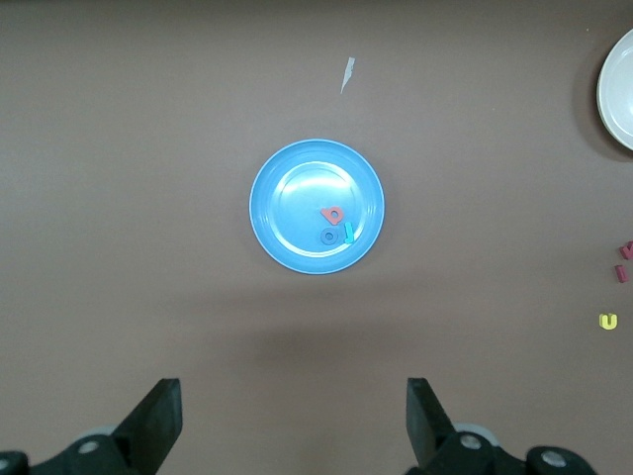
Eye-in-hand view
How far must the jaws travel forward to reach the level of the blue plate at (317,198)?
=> 42.5 cm ahead.
